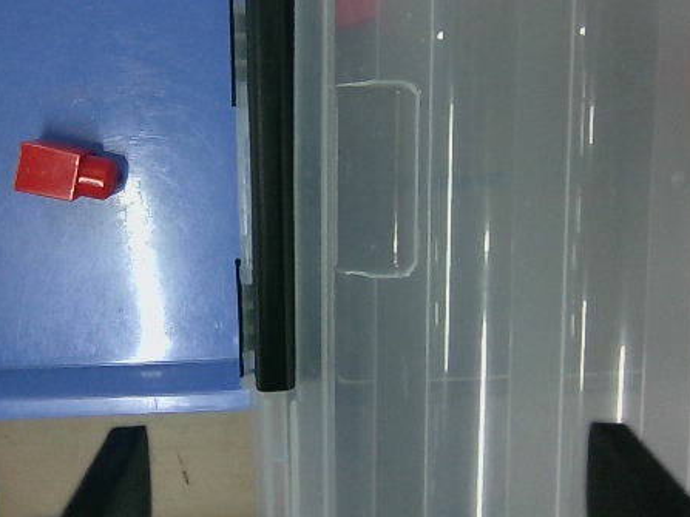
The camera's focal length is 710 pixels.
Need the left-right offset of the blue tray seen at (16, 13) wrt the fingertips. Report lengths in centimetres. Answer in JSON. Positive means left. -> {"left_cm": 20.6}
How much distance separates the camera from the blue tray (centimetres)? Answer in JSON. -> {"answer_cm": 45.8}
